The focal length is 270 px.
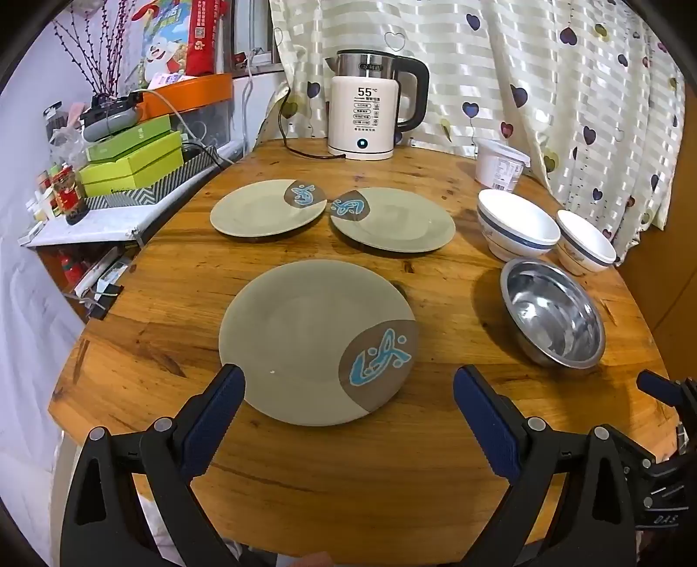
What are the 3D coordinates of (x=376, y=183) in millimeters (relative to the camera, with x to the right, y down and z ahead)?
(49, -178, 413)

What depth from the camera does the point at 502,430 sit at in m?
0.065

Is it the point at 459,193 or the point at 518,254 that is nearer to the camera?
the point at 518,254

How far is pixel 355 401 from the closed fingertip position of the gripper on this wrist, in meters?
0.045

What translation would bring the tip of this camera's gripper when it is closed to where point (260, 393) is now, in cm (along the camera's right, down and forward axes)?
(-5.6, 3.1, 2.9)

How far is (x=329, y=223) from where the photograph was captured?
0.320m

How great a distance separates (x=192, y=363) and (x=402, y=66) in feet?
2.000

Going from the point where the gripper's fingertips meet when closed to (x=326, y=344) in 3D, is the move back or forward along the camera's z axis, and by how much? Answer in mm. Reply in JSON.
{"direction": "forward", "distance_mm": 67}

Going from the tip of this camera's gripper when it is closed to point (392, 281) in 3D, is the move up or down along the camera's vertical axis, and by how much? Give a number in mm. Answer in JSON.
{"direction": "up", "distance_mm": 44}

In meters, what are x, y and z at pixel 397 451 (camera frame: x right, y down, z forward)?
(0.032, 0.101, 0.146)

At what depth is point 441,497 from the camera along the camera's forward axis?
0.401ft

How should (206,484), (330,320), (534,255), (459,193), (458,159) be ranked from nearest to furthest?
(206,484) < (330,320) < (534,255) < (459,193) < (458,159)

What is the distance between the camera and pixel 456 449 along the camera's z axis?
5.69 inches

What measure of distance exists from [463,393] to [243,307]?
0.175 meters

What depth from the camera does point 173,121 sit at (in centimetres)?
41.7

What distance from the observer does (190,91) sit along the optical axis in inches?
15.51

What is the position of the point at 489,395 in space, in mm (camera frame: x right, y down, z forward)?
(51, 37, 81)

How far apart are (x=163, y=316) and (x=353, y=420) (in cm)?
19.6

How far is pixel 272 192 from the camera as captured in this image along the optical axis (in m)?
0.352

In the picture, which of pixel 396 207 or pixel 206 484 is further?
pixel 396 207

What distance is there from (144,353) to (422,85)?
0.640 m

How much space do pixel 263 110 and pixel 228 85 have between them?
0.132 meters

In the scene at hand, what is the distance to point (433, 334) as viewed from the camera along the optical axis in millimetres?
211

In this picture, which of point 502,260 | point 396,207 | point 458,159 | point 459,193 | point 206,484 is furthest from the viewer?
point 458,159

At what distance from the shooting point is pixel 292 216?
1.024ft

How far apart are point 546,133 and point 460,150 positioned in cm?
25.7

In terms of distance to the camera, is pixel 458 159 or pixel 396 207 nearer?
pixel 396 207
